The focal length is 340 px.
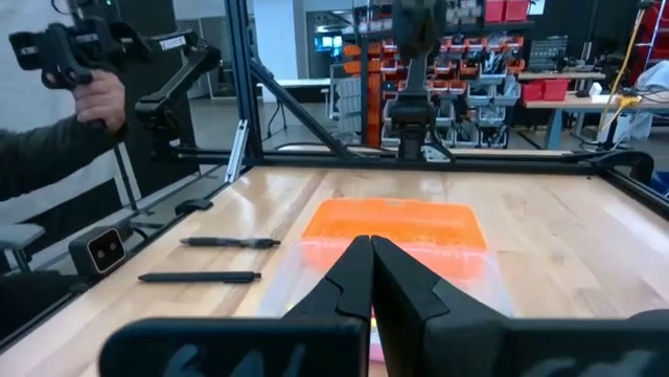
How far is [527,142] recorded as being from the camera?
3.315 metres

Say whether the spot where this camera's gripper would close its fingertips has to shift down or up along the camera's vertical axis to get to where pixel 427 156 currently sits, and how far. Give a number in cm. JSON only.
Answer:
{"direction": "up", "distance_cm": 9.3}

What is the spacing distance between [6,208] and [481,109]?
268.9cm

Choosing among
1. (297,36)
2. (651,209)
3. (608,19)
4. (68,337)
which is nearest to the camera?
(68,337)

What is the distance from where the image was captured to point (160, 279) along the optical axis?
391 mm

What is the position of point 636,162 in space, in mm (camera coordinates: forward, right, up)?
(642, 574, 53)

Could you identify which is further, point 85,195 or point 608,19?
point 608,19

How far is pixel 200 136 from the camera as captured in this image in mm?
3607

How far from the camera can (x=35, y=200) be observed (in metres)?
1.854

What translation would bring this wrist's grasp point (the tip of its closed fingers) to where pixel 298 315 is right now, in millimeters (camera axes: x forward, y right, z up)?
(-51, -17, -3)

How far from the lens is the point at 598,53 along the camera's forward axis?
11.713 ft

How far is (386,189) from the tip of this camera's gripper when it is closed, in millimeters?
533

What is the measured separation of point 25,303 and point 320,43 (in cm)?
488.5

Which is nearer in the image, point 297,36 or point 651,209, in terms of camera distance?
point 651,209

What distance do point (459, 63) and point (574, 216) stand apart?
1.897 meters

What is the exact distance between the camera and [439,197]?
59.0cm

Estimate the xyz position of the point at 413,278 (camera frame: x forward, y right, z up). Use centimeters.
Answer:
(7.4, 1.7, -1.9)

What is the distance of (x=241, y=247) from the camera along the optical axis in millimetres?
456

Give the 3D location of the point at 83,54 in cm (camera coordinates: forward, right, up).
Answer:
(45.5, -34.3, 18.4)

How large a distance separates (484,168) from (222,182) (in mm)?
541

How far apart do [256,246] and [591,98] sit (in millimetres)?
2382

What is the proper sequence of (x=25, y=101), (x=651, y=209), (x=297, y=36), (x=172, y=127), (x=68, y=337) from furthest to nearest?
(x=297, y=36), (x=25, y=101), (x=172, y=127), (x=651, y=209), (x=68, y=337)

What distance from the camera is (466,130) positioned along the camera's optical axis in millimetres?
2276

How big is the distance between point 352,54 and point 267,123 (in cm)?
155.1

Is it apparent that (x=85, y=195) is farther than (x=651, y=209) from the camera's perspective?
Yes

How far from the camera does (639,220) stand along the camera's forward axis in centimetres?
48.7

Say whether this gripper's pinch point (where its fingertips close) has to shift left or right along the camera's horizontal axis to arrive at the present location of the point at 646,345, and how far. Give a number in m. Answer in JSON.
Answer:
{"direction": "right", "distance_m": 0.022}
